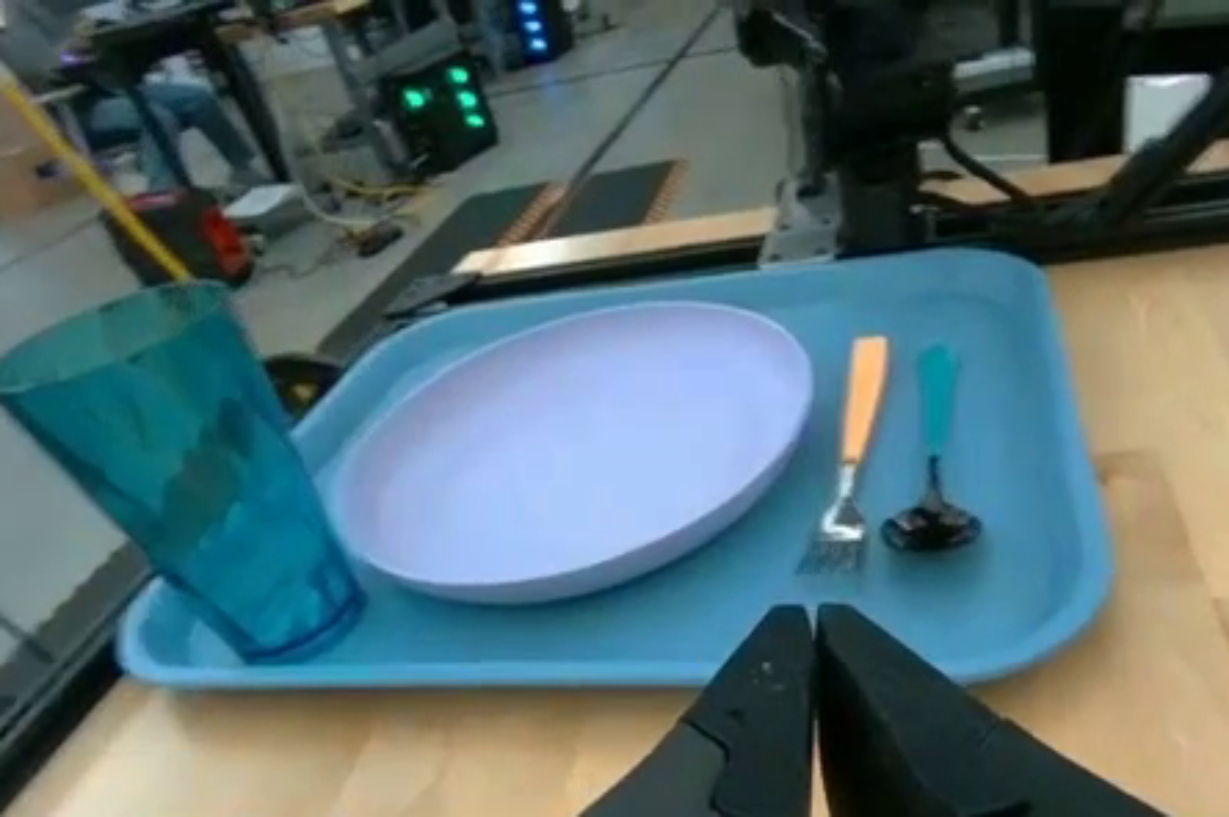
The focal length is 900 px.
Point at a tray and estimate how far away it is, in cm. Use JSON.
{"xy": [984, 605], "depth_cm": 34.4}
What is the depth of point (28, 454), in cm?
287.6
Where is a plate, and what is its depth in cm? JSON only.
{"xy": [597, 440], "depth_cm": 49.0}
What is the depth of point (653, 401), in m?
0.507
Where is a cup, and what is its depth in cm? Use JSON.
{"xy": [131, 387], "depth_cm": 32.3}
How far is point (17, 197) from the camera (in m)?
5.050
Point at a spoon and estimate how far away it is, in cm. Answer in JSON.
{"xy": [934, 525], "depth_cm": 37.1}
